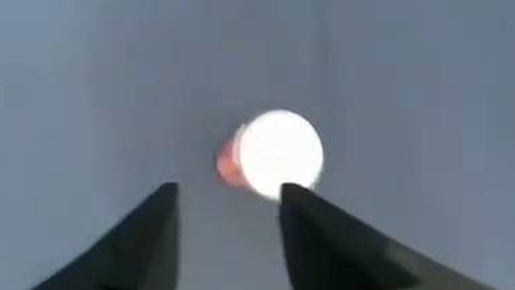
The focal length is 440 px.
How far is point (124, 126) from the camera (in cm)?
19.1
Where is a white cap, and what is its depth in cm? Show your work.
Position in the image: (276, 155)
Edge pixels: (241, 167), (319, 139)
Size in pixels = √((319 − 241)² + (167 − 139)²) = 83 px
True size ≈ 2.5 cm
Distance = focal length × true size / size in pixels = 440 × 2.5 / 83 = 13.3 cm
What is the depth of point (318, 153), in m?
0.134
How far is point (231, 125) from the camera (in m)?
0.197
